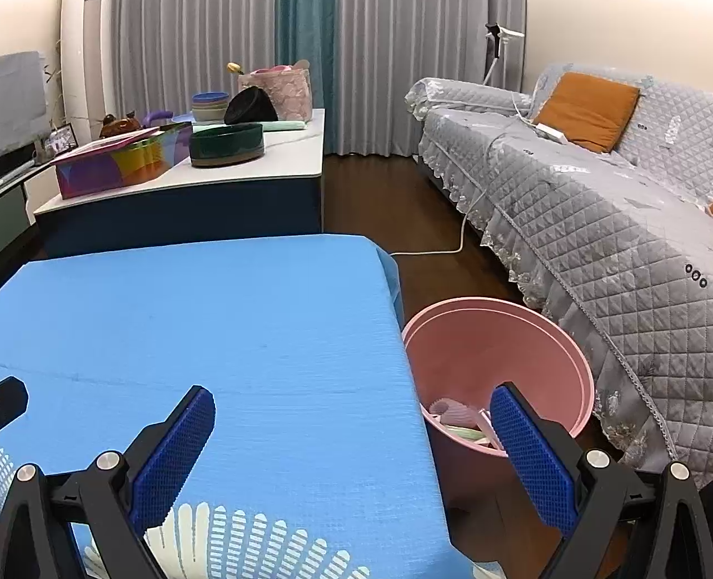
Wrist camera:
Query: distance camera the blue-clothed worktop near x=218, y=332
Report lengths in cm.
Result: 34.3 centimeters
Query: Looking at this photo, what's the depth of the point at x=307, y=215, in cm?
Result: 51.1 centimeters
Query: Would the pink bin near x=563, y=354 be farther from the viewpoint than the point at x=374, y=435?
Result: yes
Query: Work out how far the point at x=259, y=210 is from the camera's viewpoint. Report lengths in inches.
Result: 19.6 inches
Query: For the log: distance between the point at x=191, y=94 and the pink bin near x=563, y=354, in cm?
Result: 244.8 centimeters
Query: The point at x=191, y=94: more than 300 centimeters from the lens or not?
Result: no
